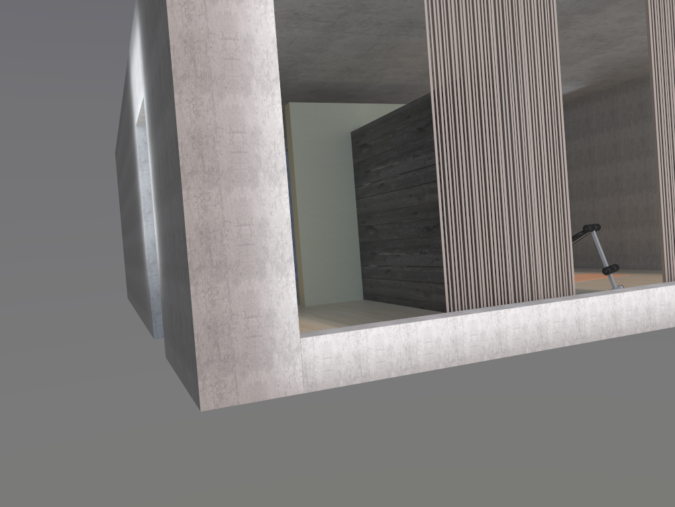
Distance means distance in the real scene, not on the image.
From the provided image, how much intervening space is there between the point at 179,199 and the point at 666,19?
409 cm

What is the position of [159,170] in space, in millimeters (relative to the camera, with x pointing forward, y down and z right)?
(3995, -563, -1207)

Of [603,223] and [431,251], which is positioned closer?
[431,251]

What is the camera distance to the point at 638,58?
738cm

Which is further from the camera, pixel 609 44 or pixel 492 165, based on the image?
pixel 609 44

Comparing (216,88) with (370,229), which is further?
(370,229)

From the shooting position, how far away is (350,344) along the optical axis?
341cm

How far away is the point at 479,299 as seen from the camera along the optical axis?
158 inches

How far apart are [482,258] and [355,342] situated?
45.9 inches

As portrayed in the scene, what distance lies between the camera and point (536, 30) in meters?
4.19

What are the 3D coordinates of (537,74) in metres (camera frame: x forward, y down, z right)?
(4.19, -1.28, 1.43)

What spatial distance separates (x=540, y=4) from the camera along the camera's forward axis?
13.8 ft

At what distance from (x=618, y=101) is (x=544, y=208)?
568 centimetres

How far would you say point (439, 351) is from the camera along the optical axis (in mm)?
3634

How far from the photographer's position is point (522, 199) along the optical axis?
163 inches

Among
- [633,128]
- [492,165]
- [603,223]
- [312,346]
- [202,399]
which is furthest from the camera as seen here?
[603,223]

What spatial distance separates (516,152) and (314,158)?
3580 millimetres

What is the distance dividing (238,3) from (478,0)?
5.76 ft

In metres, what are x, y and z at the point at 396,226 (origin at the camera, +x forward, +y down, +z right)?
(6.55, -0.30, 0.66)

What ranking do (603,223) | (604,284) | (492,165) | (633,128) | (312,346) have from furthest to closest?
1. (603,223)
2. (633,128)
3. (604,284)
4. (492,165)
5. (312,346)

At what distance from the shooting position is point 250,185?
126 inches

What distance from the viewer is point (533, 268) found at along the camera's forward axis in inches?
164

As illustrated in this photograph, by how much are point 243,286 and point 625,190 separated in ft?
24.6
